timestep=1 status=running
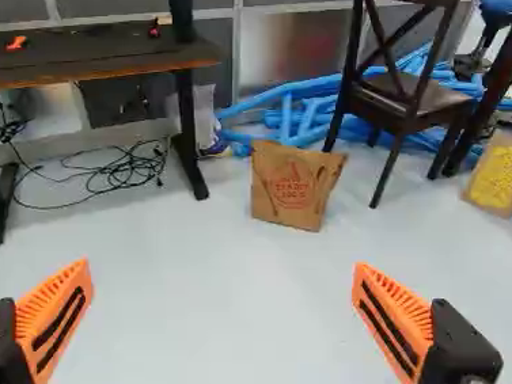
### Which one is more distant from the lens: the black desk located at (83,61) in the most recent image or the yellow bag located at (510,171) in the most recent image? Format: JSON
{"result": "yellow bag"}

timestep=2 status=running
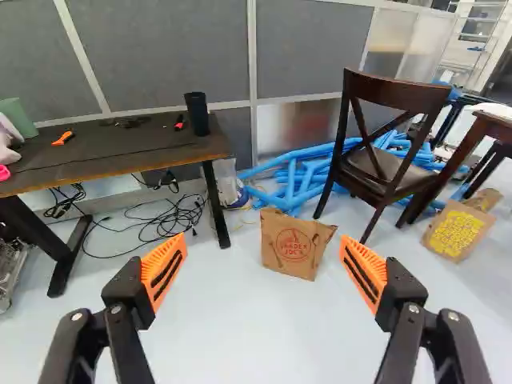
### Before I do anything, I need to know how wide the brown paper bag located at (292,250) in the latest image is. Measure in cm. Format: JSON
{"result_cm": 32}

